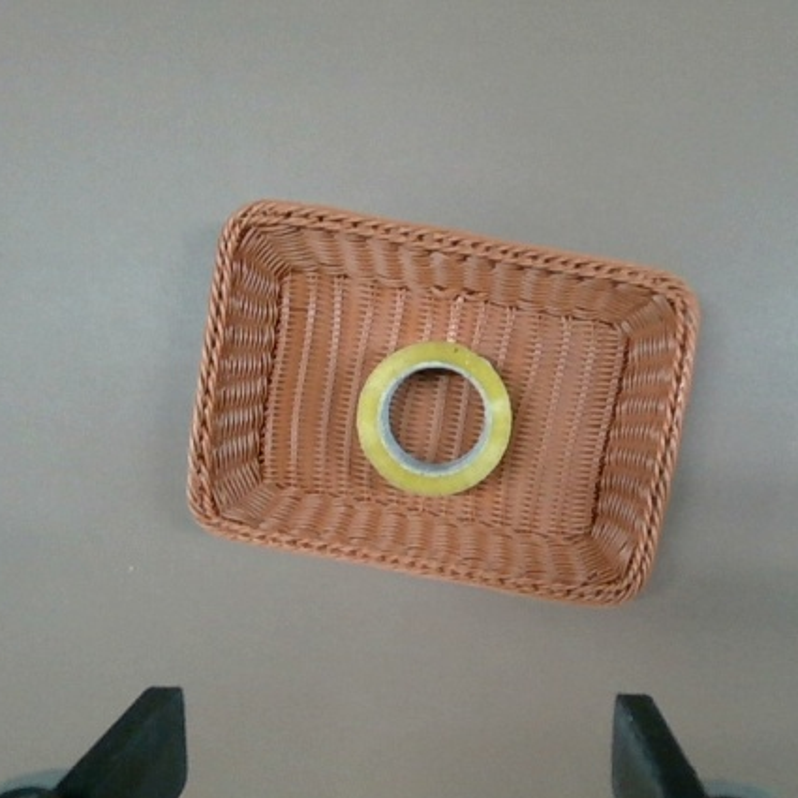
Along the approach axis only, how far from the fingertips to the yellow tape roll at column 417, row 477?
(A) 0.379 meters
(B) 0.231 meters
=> (A) 0.379 meters
